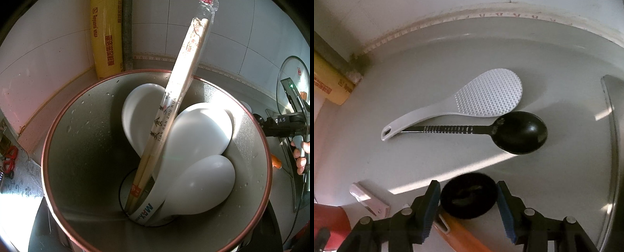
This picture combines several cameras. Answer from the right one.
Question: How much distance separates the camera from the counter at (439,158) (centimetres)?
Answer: About 16.6 cm.

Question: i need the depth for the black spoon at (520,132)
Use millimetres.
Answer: That's 132 mm.

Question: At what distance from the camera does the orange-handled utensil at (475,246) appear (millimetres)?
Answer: I'd say 95 mm.

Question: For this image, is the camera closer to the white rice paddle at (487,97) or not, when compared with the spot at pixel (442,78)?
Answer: yes

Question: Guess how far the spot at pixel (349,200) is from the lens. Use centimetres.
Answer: 17.1 cm or so.

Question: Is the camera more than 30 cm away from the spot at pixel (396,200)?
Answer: no

